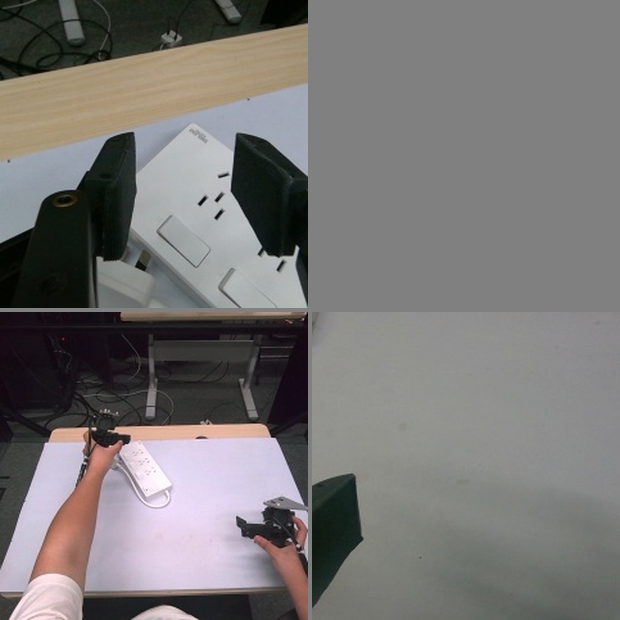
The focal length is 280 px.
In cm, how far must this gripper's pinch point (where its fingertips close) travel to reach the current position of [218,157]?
7.6

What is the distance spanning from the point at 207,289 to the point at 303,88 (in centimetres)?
20.4

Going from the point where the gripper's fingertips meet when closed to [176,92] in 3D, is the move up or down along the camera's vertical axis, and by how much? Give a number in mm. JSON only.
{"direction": "up", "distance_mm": 66}

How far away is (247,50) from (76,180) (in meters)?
0.232

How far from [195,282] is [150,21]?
1.301m

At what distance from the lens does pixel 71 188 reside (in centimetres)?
19.4

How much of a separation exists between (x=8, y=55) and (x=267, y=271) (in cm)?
123.9

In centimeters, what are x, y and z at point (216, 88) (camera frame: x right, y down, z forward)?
(6.2, -6.6, 27.4)

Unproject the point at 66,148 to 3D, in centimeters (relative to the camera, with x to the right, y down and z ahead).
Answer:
(-6.5, -0.4, 20.9)

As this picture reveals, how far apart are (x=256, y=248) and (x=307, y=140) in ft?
0.382

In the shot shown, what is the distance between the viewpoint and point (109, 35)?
1.201 m

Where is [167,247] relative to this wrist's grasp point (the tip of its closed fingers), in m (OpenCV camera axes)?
(-0.007, 0.044, 0.041)

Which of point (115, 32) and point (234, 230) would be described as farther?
point (115, 32)

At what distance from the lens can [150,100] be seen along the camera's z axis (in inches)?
10.29

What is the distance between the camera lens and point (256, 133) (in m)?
0.224

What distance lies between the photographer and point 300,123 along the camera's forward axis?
0.232m

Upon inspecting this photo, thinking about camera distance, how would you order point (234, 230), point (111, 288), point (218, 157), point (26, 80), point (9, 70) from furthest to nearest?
point (9, 70) → point (26, 80) → point (218, 157) → point (234, 230) → point (111, 288)

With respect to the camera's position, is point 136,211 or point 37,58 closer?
point 136,211

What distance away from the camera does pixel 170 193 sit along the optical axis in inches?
6.68

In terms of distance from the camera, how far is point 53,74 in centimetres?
27.0

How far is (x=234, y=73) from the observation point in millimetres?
285

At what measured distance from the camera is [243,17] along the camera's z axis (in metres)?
1.314

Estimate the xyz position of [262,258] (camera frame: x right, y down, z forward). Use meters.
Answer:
(0.061, 0.059, 0.153)

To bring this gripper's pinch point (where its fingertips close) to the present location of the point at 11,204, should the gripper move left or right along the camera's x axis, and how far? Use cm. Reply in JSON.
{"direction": "left", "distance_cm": 10.8}

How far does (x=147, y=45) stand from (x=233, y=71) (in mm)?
978

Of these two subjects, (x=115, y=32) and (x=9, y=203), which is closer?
(x=9, y=203)

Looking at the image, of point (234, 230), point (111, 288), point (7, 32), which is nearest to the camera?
point (111, 288)
